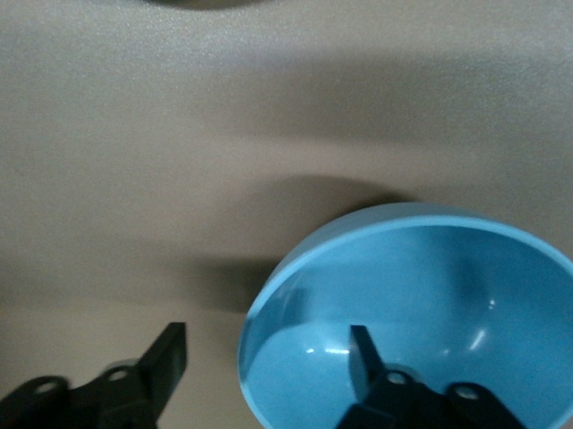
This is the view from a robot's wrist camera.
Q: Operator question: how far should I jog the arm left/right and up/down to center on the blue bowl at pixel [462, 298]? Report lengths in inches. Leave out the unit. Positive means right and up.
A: +3.8, +0.8
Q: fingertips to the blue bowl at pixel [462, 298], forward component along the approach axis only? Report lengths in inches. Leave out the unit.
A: 0.4
